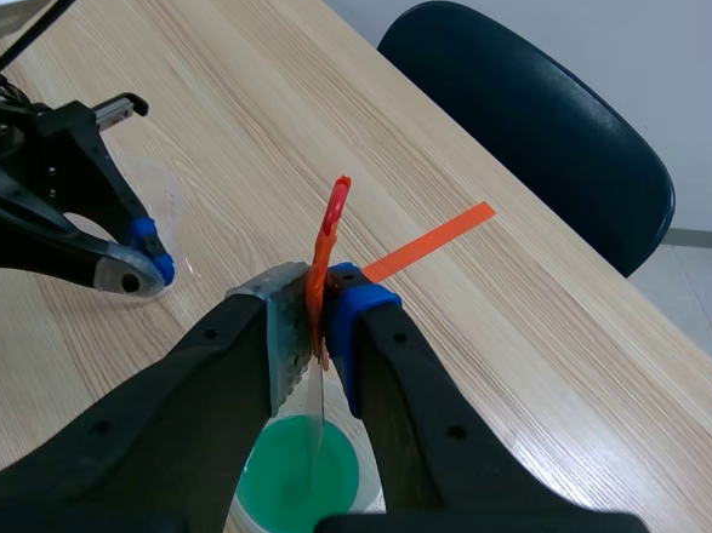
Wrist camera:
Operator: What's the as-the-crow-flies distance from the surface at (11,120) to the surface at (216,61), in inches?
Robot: 15.8 in or so.
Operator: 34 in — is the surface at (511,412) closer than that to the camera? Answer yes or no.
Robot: yes
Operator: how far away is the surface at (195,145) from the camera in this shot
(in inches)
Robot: Maybe 19.5 in.
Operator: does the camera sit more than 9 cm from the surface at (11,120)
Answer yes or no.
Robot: yes
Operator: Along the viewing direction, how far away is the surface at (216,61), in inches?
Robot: About 22.5 in from the camera.
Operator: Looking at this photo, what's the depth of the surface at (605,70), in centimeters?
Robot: Looks like 101.2 cm.
